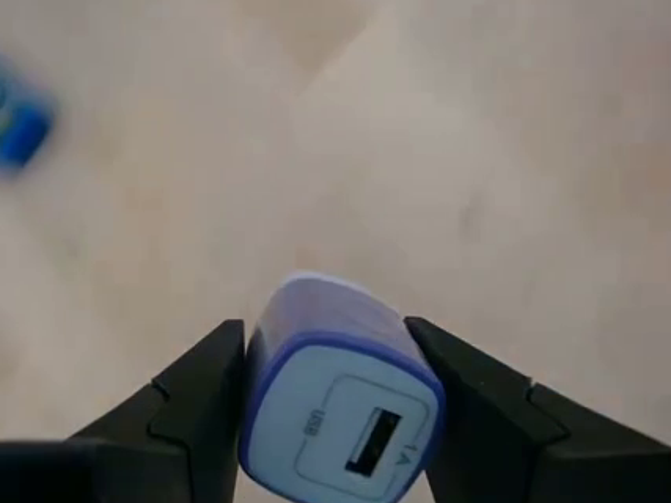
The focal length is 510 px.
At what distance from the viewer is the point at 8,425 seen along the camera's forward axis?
22.7 cm

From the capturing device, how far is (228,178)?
23.3cm

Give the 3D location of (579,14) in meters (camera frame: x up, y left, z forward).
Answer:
(0.103, -0.105, 0.233)

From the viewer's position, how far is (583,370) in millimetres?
220

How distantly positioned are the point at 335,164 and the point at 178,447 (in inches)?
7.41

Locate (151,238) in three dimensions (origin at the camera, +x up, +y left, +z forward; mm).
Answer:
(6, 88, 232)

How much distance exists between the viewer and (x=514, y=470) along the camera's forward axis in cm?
6.5

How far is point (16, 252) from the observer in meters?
0.234

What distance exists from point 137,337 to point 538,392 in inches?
7.75

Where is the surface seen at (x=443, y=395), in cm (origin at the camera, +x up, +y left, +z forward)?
(-2.2, -1.7, 8.1)

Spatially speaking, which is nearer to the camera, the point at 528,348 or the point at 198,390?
the point at 198,390

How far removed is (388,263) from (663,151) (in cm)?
12.2

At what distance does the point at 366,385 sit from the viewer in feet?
0.257

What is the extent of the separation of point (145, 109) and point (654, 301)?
0.786 ft

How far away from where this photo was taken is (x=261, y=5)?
24.0 centimetres

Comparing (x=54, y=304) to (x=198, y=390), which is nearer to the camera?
(x=198, y=390)

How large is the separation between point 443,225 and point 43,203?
0.631 feet

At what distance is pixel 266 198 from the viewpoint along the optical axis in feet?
0.761

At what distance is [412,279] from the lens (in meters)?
0.226

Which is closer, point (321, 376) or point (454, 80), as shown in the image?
point (321, 376)

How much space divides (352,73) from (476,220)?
3.43 inches
